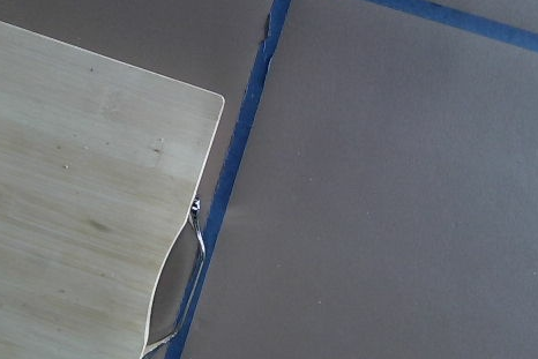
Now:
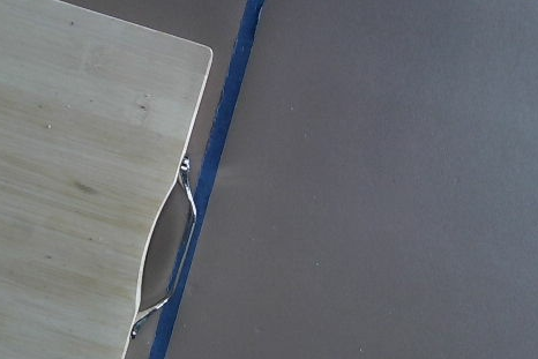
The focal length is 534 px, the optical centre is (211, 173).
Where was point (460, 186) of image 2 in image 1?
[457, 231]
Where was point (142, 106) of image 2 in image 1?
[156, 150]
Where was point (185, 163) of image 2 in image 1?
[195, 204]
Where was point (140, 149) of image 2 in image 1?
[153, 190]
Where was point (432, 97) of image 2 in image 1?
[431, 146]
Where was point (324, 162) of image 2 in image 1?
[328, 205]
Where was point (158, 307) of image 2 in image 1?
[166, 341]
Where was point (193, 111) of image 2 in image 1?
[204, 155]
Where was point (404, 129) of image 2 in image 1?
[405, 176]
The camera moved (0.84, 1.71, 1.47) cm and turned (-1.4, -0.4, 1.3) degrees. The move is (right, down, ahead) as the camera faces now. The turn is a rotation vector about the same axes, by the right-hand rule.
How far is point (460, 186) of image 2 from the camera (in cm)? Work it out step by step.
In image 1: (457, 231)
Lens distortion: small
With the camera's turn undone = (457, 231) rotated by (1.4, 0.4, -1.3) degrees = (462, 212)
Disparity in y = 212 − 186 = 26 px
Pixels from centre = 212 − 173 = 39 px
Depth = (focal length × move down − pixels from centre × move ahead) ÷ disparity = (534 × 1.71 − 39 × 1.47) ÷ 26 = (913.14 − 57.33) ÷ 26 = 855.81 ÷ 26 = 32.9 cm
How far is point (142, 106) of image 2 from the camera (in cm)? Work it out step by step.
In image 1: (156, 150)
Lens distortion: small
With the camera's turn undone = (156, 150) rotated by (1.4, 0.4, -1.3) degrees = (159, 138)
Disparity in y = 138 − 106 = 32 px
Pixels from centre = 138 − 173 = -35 px
Depth = (focal length × move down − pixels from centre × move ahead) ÷ disparity = (534 × 1.71 − (-35) × 1.47) ÷ 32 = (913.14 − (-51.45)) ÷ 32 = 964.59 ÷ 32 = 30.1 cm
